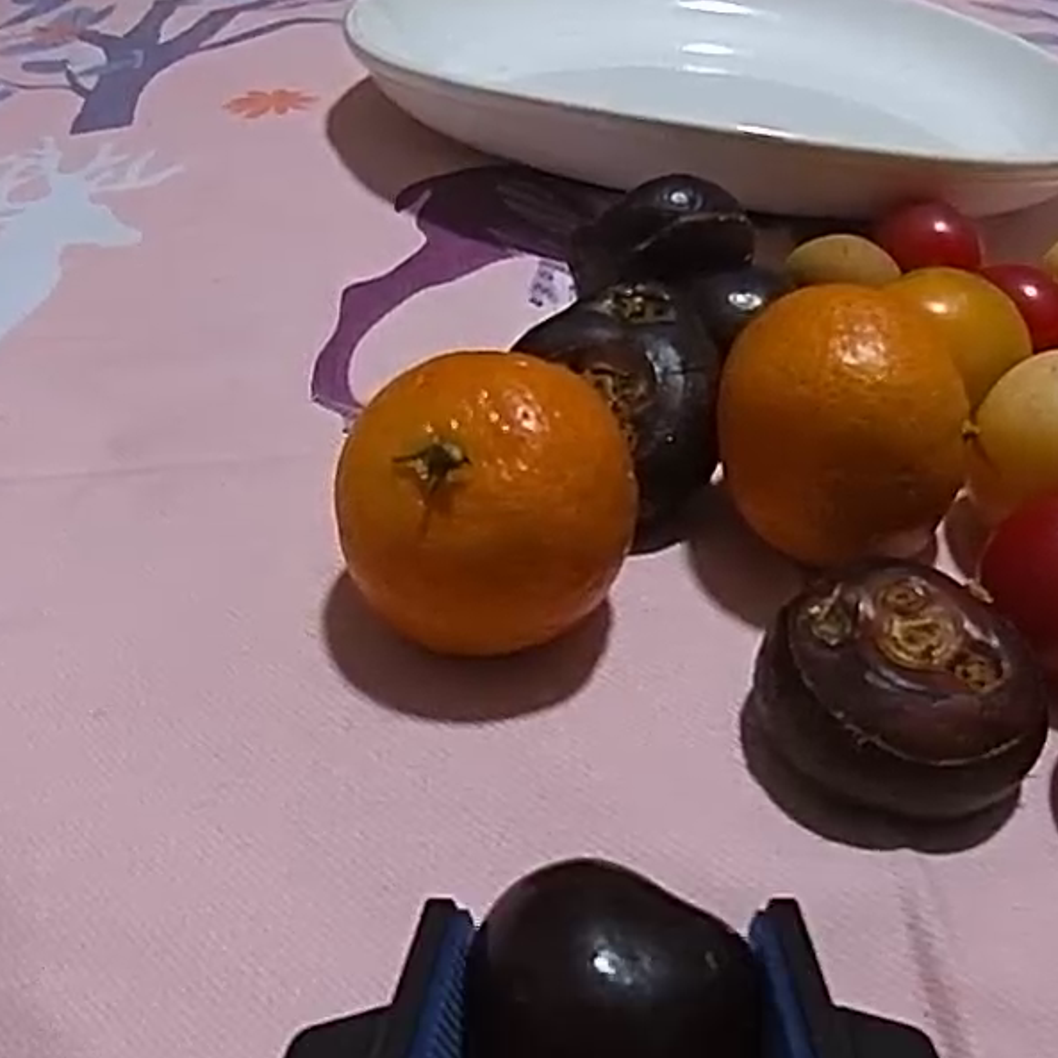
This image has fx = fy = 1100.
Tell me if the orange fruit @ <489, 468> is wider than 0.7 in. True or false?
True

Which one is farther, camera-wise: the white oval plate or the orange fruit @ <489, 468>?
Between the white oval plate and the orange fruit @ <489, 468>, the more distant from the lens is the white oval plate.

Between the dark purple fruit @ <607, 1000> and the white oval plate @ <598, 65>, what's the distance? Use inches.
In the real scene, the dark purple fruit @ <607, 1000> and the white oval plate @ <598, 65> are separated by 14.2 in, point to point.

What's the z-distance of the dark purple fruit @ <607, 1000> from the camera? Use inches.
The estimated depth of the dark purple fruit @ <607, 1000> from the camera is 4.0 in.

